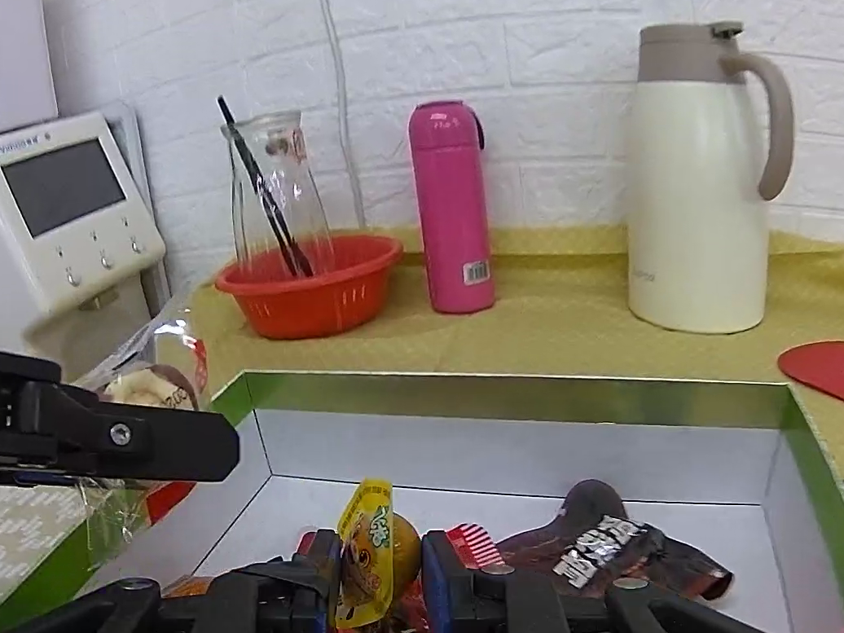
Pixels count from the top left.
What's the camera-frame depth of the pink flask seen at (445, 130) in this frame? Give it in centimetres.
49.9
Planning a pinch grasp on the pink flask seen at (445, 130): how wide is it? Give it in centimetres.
6.0
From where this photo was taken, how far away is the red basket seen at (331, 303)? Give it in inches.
20.9
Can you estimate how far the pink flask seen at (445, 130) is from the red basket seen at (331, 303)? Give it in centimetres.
18.4
